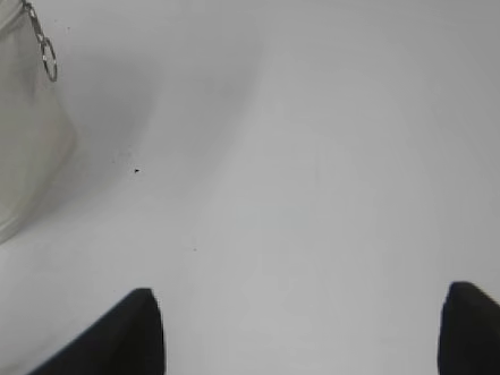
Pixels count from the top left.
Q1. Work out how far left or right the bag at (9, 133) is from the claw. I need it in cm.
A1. Measured left/right from the fingertips, the bag at (9, 133) sits 18.0cm left.

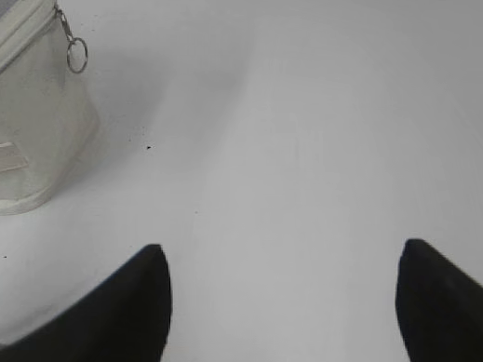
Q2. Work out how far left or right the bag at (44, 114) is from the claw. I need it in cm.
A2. Measured left/right from the fingertips, the bag at (44, 114) sits 18.0cm left.

